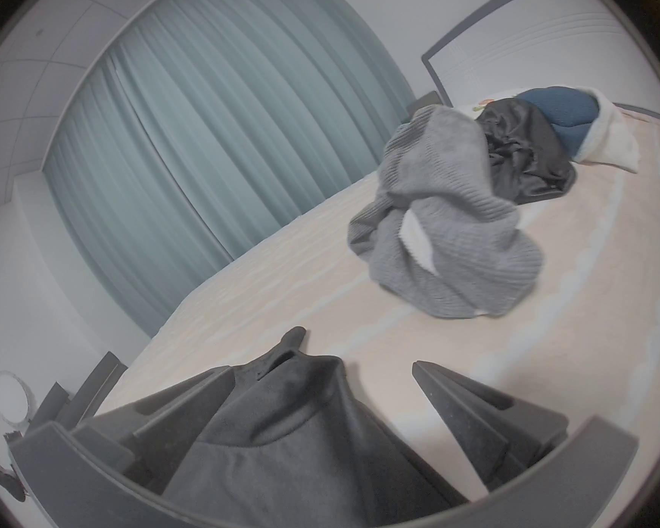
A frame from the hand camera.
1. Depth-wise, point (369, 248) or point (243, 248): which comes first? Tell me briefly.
Going with point (369, 248).
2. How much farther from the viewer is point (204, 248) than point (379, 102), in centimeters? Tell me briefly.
Just about 22.8cm.
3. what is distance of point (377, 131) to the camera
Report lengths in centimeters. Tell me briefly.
Looks like 118.0cm.
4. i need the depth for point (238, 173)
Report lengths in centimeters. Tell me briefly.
Around 114.0cm.
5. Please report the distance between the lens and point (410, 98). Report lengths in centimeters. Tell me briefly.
Estimated at 108.8cm.
